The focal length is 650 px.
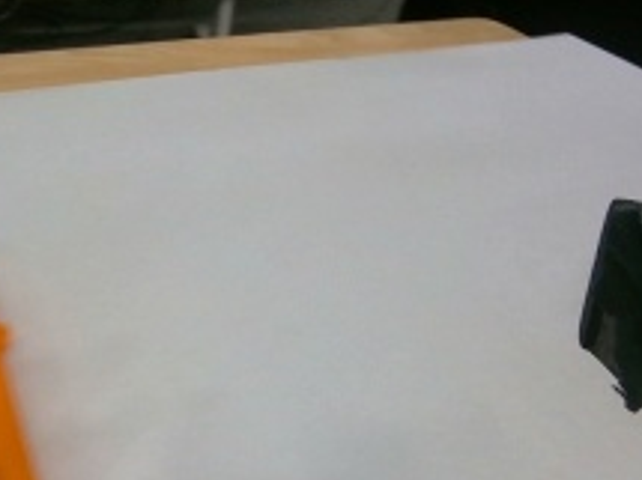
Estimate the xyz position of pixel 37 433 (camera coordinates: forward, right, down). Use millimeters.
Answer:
(218, -99, 68)

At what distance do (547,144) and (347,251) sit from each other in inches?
8.45

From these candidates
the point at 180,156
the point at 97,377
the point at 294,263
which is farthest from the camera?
the point at 180,156

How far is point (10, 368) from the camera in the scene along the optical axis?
23.5cm

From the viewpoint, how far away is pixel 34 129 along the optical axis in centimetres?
36.0

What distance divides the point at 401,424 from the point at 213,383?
0.242 feet

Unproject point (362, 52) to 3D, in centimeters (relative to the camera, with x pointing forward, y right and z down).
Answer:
(60.2, 3.7, -17.3)

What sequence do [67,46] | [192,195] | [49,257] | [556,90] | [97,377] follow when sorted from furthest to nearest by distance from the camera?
1. [67,46]
2. [556,90]
3. [192,195]
4. [49,257]
5. [97,377]

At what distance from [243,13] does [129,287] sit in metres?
2.150

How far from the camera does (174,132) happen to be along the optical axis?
389mm

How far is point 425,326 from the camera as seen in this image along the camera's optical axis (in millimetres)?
309

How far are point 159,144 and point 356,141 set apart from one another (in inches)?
5.08

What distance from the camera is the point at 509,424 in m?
0.276

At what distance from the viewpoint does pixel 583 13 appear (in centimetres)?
124.8

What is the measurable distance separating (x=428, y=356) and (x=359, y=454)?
6.4 cm

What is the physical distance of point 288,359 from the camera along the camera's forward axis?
0.274 metres

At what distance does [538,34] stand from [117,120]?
1145 millimetres

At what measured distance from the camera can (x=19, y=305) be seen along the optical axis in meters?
0.259

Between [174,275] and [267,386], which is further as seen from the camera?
[174,275]

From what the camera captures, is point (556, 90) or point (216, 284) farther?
point (556, 90)

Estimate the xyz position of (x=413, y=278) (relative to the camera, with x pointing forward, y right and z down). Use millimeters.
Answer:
(333, 44, 19)

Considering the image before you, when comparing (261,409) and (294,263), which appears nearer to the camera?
(261,409)

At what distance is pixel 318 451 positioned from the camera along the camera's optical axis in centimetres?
24.4
